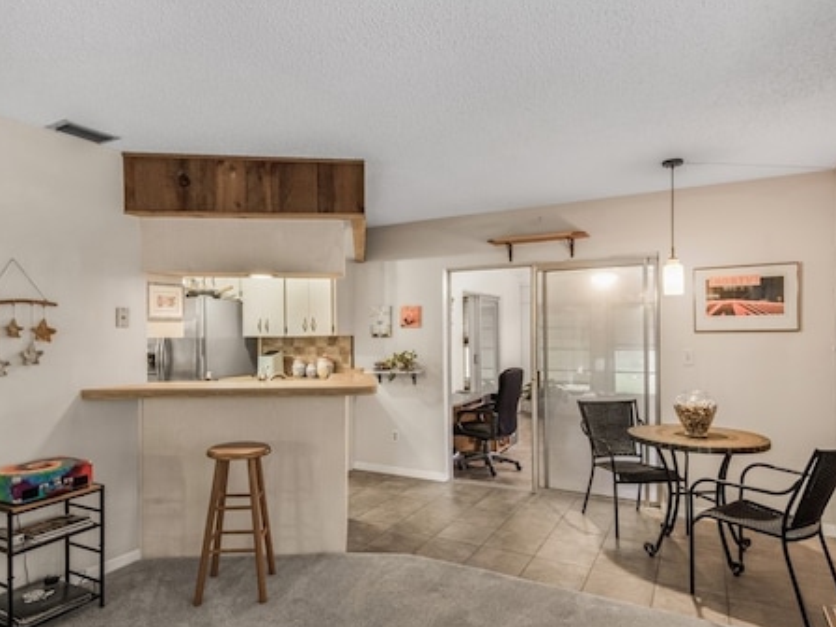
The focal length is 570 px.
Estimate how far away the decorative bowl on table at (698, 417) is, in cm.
338.9
